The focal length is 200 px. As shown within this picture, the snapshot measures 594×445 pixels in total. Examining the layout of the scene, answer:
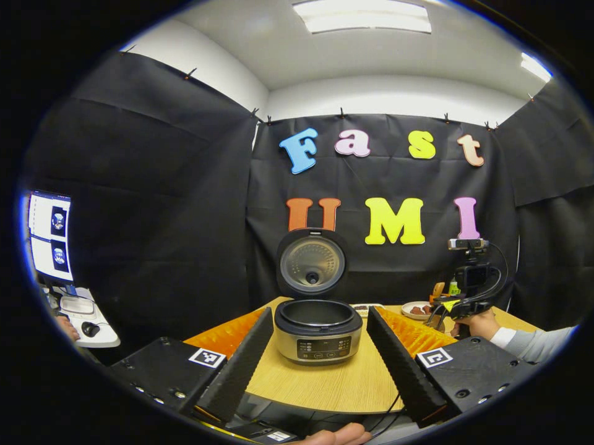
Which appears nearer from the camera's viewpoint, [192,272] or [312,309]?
[312,309]

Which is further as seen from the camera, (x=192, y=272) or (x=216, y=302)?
(x=216, y=302)

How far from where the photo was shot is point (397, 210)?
995 millimetres

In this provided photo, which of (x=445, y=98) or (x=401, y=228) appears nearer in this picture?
(x=401, y=228)

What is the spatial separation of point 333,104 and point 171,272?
204.5 cm

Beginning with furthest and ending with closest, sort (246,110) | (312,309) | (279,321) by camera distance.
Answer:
(246,110) > (312,309) > (279,321)

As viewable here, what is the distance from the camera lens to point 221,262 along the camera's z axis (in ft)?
3.366

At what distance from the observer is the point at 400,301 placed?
901 mm

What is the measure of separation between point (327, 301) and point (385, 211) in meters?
0.710

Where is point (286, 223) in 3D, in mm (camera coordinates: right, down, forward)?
(-60, 6, 1144)

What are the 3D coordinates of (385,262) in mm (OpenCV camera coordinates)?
(471, 251, 969)

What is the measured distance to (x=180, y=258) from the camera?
2.694 feet

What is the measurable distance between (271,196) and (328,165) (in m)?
0.401

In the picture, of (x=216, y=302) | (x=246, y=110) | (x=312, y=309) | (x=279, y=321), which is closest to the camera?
(x=279, y=321)

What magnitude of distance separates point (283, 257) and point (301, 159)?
32.93 inches

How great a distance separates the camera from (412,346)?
7.4 cm

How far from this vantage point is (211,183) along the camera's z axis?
3.210 feet

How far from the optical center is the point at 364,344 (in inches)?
18.33

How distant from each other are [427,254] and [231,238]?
110.9 centimetres

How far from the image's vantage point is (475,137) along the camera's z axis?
805 millimetres

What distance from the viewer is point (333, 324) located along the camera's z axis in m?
0.386

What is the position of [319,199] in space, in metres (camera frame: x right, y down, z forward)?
(0.128, -0.152, 1.121)

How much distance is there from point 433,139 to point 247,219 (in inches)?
51.87
